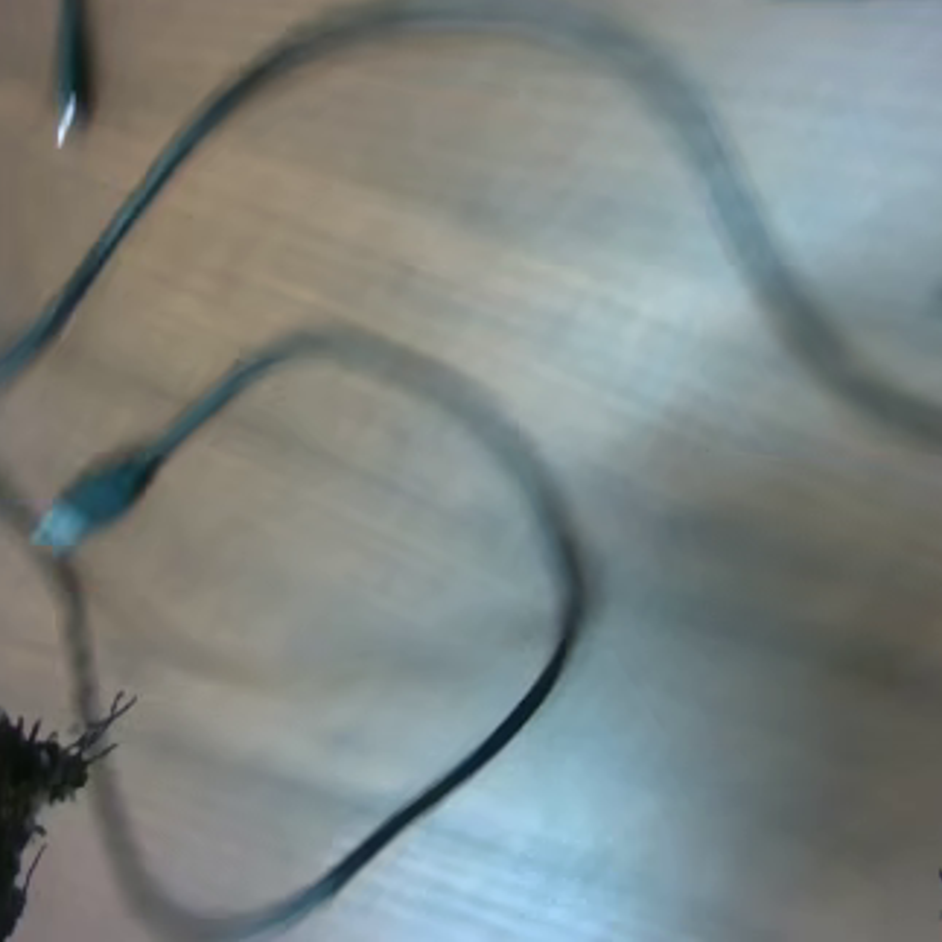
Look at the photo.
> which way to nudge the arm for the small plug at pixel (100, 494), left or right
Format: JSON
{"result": "left"}
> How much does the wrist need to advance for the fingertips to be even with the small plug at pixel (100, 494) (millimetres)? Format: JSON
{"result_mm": 197}
